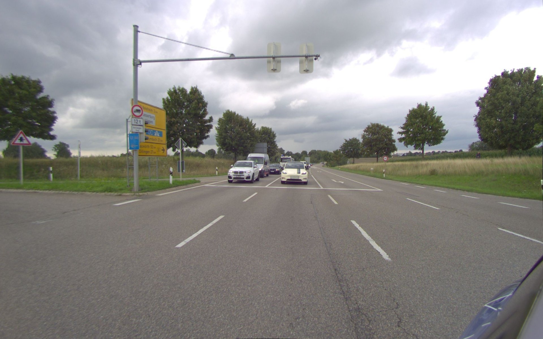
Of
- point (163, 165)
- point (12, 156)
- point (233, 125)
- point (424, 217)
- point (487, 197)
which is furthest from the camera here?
point (233, 125)

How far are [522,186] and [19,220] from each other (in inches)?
959

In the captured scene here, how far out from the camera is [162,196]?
11.6 m

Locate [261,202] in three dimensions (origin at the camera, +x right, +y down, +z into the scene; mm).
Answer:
(-241, 1277, 10202)

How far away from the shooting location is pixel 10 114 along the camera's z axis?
75.6 ft

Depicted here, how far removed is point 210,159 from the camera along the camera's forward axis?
49530 millimetres

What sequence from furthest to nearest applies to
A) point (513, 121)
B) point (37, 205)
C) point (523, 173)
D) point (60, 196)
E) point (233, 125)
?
point (233, 125) → point (513, 121) → point (523, 173) → point (60, 196) → point (37, 205)

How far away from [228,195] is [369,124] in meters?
60.3

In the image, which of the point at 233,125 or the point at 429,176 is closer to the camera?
the point at 429,176

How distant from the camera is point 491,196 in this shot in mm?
13976

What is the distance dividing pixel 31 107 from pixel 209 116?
62.2 ft

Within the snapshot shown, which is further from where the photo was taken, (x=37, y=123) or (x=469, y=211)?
(x=37, y=123)

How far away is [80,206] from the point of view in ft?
29.1

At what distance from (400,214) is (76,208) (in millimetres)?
9708

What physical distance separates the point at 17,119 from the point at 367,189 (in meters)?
27.3

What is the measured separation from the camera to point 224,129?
175ft

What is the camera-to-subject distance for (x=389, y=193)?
14204 mm

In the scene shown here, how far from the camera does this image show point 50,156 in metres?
27.3

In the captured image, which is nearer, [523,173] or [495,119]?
[523,173]

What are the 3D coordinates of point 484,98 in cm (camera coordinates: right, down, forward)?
(3164, -953, 4097)

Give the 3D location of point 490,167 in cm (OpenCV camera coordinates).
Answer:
(1754, 12, 2210)

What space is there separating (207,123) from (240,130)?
49.1 feet

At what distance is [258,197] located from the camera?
11.9 meters
